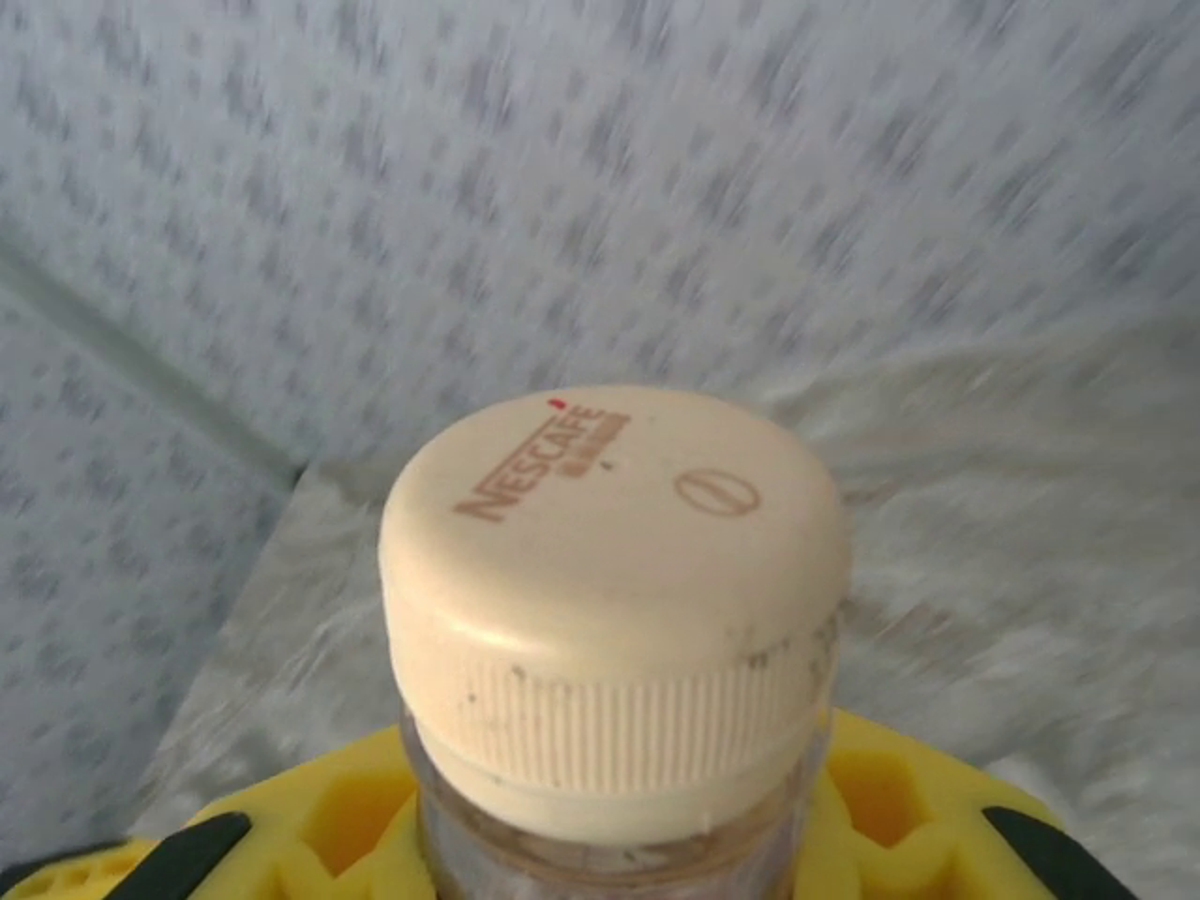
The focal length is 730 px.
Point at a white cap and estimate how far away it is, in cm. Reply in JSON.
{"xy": [614, 563], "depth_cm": 5.0}
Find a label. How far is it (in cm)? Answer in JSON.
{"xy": [565, 449], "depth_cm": 6.4}
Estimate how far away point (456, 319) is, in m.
0.66
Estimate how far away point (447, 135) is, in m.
0.51
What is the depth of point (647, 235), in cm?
54.6
